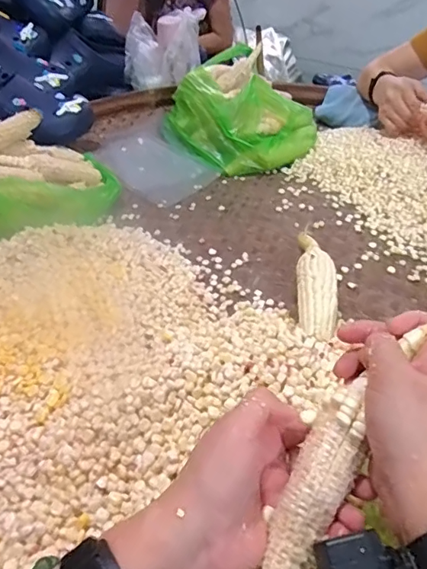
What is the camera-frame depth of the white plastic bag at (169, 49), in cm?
120.2
